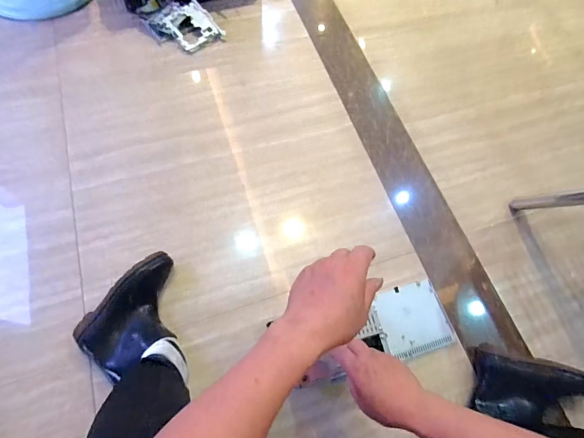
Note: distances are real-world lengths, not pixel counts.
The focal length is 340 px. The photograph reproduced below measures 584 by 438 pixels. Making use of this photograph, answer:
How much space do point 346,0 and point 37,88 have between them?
1126 millimetres

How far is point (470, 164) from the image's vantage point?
0.994 meters

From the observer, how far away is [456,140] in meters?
1.028

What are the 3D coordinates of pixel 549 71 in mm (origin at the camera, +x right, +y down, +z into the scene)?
(862, -493, 1147)

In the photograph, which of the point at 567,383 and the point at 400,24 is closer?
the point at 567,383

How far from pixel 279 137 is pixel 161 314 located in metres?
0.576

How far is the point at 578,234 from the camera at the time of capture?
0.931 m

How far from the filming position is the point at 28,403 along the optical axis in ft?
2.324

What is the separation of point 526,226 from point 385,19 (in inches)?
36.51

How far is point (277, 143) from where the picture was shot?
1001 mm

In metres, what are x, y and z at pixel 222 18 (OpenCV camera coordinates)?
(-0.247, -0.707, 1.209)

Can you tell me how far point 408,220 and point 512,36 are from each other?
2.816ft

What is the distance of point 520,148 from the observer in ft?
3.296

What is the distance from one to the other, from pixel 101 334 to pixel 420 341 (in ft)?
2.265

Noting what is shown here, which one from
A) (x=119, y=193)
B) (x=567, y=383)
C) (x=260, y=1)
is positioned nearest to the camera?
(x=567, y=383)

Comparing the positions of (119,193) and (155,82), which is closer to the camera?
(119,193)

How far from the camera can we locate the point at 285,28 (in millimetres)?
1219

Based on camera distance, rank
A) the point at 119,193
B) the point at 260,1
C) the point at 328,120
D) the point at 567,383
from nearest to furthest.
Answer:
the point at 567,383, the point at 119,193, the point at 328,120, the point at 260,1

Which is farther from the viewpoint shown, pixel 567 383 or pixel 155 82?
pixel 155 82

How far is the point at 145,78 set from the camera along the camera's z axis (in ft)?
3.562

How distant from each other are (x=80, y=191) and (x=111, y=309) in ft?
1.257

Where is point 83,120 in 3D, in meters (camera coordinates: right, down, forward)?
(-0.615, -0.292, 1.011)

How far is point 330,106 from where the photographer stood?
1.070 m
